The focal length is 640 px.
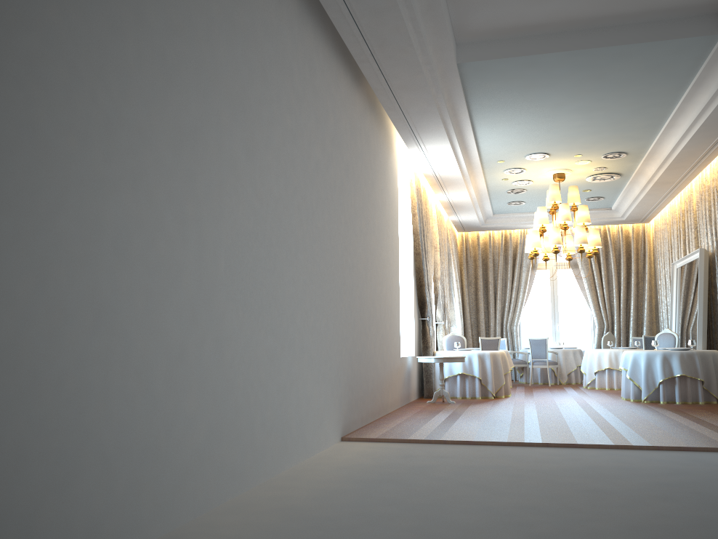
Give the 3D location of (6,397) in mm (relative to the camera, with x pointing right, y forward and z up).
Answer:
(-1330, 2442, -482)

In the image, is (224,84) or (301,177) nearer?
(224,84)

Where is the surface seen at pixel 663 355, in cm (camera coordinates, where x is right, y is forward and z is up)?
(492, 1038, -138)

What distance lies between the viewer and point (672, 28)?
23.6 feet

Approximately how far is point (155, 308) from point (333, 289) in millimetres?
3341

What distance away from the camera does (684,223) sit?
13584 mm

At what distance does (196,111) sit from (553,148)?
8493mm

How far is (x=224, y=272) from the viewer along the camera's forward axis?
14.0ft

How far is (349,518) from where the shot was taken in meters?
3.75

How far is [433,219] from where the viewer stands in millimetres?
13888

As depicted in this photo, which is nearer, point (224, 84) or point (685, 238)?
point (224, 84)

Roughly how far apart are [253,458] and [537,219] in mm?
9121

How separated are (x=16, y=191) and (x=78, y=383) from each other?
0.87m

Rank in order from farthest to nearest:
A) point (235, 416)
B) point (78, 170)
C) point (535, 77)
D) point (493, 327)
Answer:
point (493, 327), point (535, 77), point (235, 416), point (78, 170)

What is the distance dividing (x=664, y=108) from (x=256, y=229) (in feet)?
23.5

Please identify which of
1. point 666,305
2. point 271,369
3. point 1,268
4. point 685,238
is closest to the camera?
point 1,268

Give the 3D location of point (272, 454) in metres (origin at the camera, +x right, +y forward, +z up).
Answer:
(-0.66, 4.95, -1.42)

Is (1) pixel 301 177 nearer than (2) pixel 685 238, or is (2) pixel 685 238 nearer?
(1) pixel 301 177

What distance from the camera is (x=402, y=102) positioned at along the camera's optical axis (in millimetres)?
8295

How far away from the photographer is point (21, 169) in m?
2.55

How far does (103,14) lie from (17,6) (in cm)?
58

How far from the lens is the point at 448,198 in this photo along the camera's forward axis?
13.8m

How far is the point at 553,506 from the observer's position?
397cm
